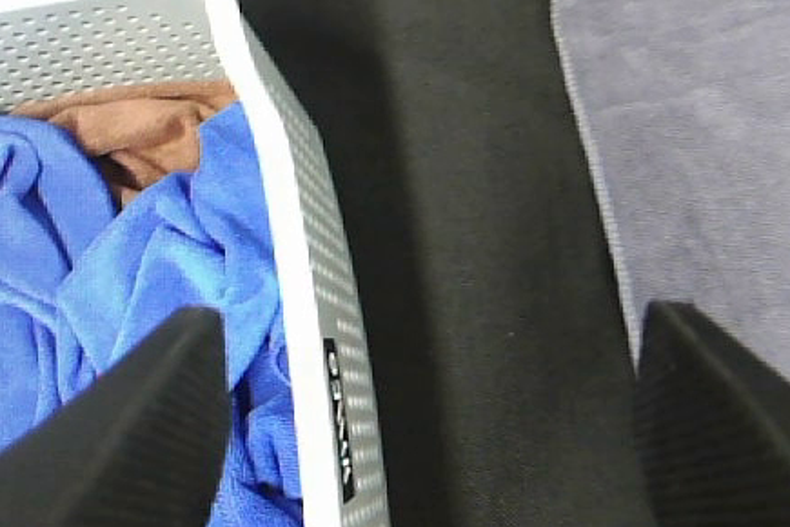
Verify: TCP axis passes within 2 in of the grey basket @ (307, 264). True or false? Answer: false
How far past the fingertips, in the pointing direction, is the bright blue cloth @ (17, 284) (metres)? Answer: Close to 0.246 m.
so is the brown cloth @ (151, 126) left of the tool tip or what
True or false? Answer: true
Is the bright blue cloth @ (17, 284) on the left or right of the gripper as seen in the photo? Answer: Left, judging by the image.
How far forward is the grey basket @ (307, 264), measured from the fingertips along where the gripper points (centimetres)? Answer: 16.7 cm.
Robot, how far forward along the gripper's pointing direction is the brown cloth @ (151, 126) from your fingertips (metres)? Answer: Roughly 0.315 m.
